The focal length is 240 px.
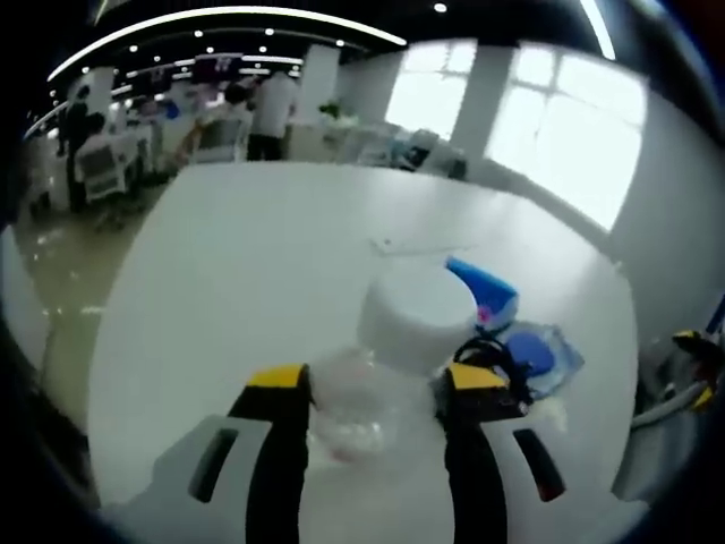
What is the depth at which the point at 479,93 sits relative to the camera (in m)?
2.307

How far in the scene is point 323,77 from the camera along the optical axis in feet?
13.383

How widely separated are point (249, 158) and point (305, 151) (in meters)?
0.718

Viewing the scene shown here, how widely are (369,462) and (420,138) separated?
10.090ft

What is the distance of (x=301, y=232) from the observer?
1.335 ft

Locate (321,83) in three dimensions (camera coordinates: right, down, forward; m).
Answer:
(-1.118, -4.058, 4.144)

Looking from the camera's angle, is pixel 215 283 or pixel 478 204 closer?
pixel 215 283

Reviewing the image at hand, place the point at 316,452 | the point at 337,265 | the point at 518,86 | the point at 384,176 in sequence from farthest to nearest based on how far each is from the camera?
the point at 518,86, the point at 384,176, the point at 337,265, the point at 316,452

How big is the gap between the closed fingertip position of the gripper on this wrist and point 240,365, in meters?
0.146

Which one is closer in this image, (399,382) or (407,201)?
(399,382)

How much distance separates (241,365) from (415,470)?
185 millimetres

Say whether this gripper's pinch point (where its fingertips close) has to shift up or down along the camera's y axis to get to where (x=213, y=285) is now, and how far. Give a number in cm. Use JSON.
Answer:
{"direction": "up", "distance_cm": 2.6}

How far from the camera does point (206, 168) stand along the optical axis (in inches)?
23.39

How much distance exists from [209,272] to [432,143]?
2.817 meters

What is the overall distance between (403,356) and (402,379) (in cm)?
1.1

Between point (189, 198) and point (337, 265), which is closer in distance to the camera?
point (337, 265)

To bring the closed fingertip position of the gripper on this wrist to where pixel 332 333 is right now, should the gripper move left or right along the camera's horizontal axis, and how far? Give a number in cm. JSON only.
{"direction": "left", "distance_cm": 4.0}

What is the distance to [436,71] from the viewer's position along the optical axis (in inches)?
110.00

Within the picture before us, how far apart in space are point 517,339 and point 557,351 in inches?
3.92

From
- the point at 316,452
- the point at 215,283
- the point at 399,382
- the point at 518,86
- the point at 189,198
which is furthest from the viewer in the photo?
the point at 518,86

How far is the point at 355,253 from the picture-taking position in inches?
15.55

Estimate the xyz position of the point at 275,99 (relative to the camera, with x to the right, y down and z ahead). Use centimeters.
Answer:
(-95.2, -165.9, 183.8)

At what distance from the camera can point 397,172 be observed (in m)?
0.967

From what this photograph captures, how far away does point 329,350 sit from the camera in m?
0.236

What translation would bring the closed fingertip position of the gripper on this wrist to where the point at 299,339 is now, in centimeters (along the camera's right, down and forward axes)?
(-7.3, 2.7, 11.3)

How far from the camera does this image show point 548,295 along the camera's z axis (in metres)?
0.445

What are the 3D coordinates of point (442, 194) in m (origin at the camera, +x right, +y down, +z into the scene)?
(0.269, -0.270, 0.856)
